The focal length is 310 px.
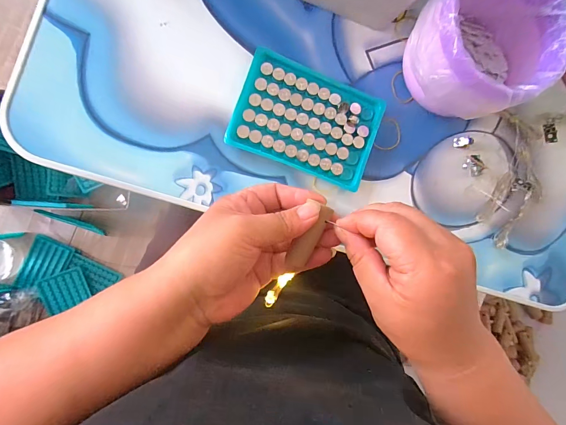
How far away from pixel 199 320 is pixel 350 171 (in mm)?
186

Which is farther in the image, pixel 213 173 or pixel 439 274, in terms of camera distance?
pixel 213 173

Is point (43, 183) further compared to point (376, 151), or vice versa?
point (43, 183)

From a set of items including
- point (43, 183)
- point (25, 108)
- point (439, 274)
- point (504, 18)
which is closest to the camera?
point (439, 274)

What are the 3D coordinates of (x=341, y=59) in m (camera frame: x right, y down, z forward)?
(0.057, -0.150, 0.306)

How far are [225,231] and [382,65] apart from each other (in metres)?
0.238

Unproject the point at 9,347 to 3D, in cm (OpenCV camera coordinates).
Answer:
(-16.2, 8.0, 18.5)

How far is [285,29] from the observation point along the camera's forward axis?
0.298m

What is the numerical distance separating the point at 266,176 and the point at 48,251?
679mm

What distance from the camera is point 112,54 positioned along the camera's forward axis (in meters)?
0.271

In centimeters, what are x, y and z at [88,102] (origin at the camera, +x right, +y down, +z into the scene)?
(-16.6, -9.4, 26.6)

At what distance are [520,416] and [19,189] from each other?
86.5 centimetres

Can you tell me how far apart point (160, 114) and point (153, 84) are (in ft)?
0.091

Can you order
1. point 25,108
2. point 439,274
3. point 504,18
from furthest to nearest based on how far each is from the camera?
point 504,18 > point 25,108 > point 439,274

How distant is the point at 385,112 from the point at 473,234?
0.156 metres

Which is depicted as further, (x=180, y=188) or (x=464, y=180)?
(x=464, y=180)

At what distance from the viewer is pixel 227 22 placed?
11.43 inches

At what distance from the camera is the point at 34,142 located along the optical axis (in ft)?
0.848

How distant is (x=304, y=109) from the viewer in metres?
0.289

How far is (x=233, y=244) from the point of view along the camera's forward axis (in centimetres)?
19.3

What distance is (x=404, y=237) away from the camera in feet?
0.594

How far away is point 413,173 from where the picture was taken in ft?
1.035

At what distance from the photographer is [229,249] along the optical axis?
7.56 inches
